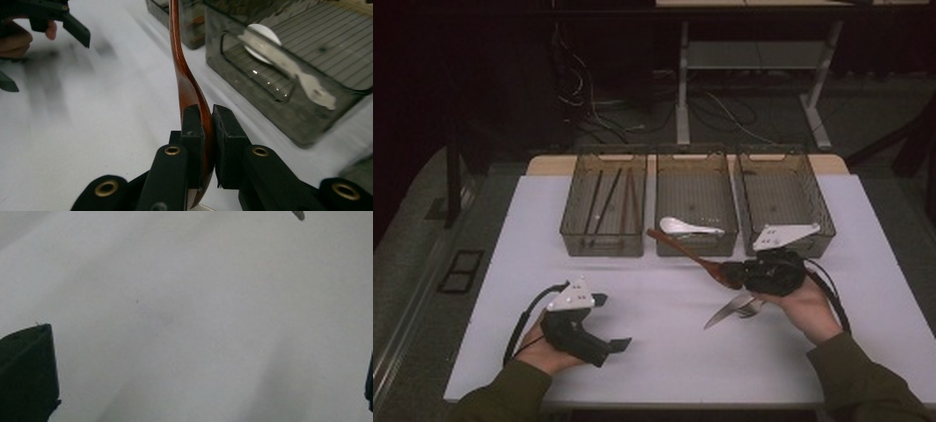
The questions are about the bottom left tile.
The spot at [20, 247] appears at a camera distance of 16 cm.
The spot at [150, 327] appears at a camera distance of 14 cm.
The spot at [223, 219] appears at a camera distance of 19 cm.
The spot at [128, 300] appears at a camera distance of 15 cm.
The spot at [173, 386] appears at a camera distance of 13 cm.
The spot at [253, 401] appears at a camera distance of 13 cm.
